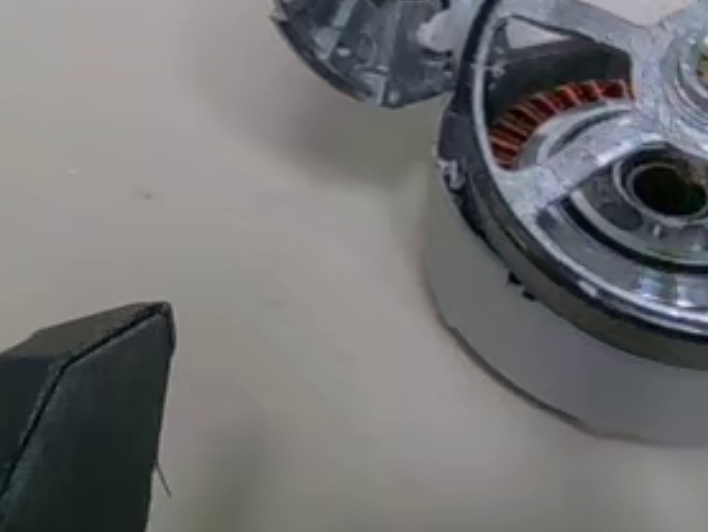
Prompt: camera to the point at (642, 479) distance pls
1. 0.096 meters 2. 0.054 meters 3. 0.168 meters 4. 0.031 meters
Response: 3.

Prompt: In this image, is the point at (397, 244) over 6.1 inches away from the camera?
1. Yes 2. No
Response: 1.

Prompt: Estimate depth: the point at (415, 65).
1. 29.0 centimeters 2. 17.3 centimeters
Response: 2.

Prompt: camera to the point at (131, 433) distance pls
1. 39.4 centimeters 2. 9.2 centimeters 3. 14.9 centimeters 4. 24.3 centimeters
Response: 2.

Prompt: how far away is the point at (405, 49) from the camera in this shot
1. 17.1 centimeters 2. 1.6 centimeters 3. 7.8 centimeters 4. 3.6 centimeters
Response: 1.

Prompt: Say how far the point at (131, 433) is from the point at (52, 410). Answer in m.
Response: 0.017 meters.

